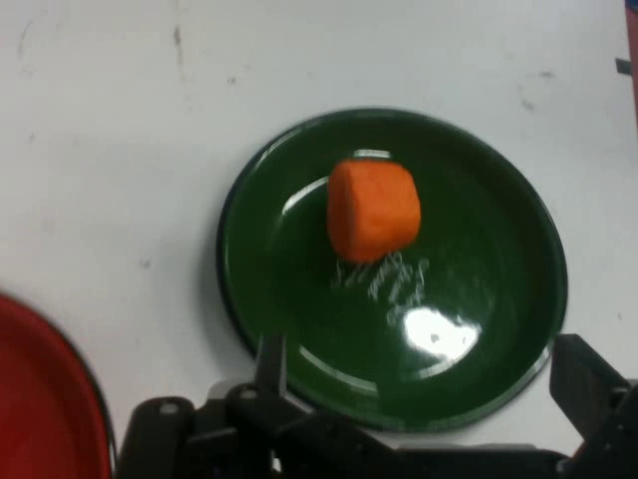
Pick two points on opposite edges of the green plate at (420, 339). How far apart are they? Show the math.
True span ≈ 22.1 cm
Edges: (224, 206), (559, 330)
Apparent span = √((559 - 224)² + (330 - 206)²) = 357 px
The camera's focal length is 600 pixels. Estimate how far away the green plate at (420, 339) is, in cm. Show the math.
Distance from the camera = focal length × true span / apparent span = 600 × 22.1 / 357 = 37.1 cm
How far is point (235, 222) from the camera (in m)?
0.380
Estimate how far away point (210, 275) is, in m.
0.388
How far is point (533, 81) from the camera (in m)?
0.493
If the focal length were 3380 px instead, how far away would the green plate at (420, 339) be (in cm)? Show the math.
Distance from the camera = focal length × true span / apparent span = 3380 × 22.1 / 357 = 209.2 cm
